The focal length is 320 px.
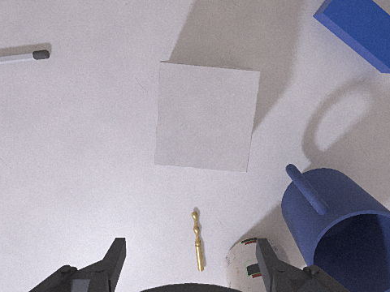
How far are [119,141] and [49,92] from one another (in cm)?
8.4

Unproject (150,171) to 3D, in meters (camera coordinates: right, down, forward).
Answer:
(-0.047, 0.027, 0.347)

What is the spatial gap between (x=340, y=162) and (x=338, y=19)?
14.4 cm

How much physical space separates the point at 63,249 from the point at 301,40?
1.121ft

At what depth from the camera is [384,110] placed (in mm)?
324

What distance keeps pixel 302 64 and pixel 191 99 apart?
129mm

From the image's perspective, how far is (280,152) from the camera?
0.34 metres

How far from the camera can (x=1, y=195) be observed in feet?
1.18

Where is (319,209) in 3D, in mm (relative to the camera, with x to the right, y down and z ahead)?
(102, 52, 262)

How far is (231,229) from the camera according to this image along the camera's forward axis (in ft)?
1.19

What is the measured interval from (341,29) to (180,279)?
315 millimetres

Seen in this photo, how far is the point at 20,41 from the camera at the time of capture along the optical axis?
315 millimetres

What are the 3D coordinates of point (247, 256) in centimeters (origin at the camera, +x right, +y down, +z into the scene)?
(5.4, 11.4, 33.3)

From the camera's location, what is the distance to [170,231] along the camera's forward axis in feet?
1.20

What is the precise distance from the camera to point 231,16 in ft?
1.00

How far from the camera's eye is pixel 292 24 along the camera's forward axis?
0.30 meters

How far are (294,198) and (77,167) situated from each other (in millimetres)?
228

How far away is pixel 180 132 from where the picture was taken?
266mm
